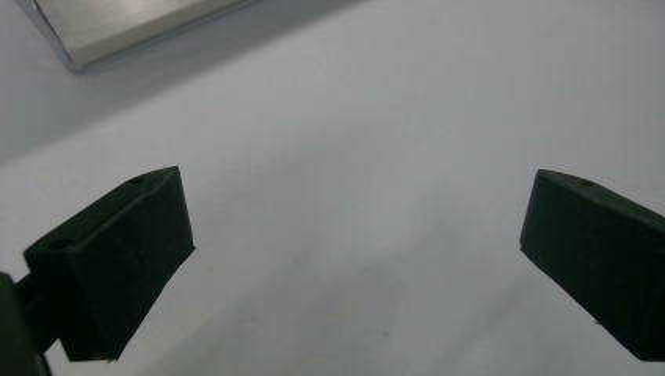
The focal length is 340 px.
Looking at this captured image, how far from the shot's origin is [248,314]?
4.84 inches

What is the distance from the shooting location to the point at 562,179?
7.9 centimetres

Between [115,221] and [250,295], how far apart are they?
0.235 ft

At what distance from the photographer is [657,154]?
0.165m

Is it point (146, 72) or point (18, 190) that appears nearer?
point (18, 190)

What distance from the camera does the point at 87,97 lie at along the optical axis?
0.186 metres

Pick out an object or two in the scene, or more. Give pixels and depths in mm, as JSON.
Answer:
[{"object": "shiny metal strip", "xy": [134, 24], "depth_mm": 198}]

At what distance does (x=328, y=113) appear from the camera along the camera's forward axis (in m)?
0.180

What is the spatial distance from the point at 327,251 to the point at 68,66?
7.38 inches

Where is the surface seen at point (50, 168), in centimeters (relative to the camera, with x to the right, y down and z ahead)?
(-13.3, -0.9, 15.9)

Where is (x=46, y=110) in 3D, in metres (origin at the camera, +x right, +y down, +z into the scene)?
(-0.153, -0.042, 0.181)

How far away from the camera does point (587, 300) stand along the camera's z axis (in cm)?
7.3

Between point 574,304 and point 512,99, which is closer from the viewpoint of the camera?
point 574,304

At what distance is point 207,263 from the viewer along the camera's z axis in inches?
5.25

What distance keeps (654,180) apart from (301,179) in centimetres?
16.3

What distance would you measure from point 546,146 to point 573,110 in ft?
0.113

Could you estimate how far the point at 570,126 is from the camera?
0.576 ft
